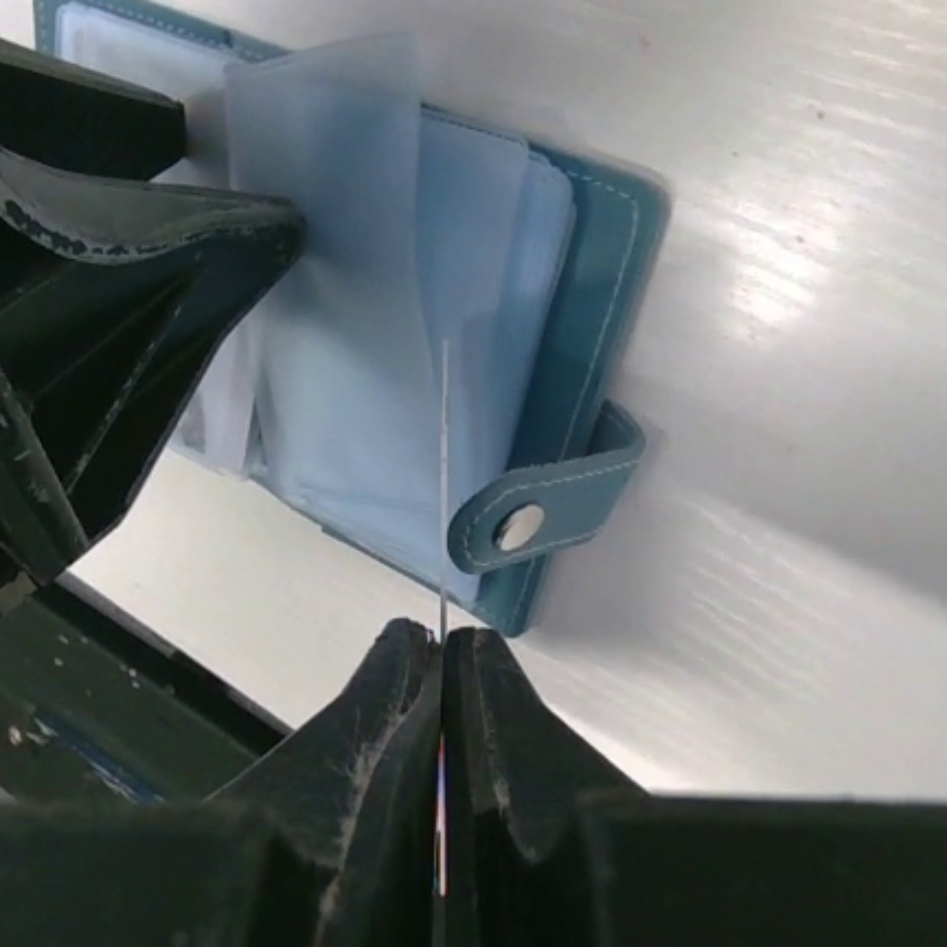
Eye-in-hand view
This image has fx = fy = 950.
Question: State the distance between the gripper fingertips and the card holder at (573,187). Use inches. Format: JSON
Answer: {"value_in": 3.2}

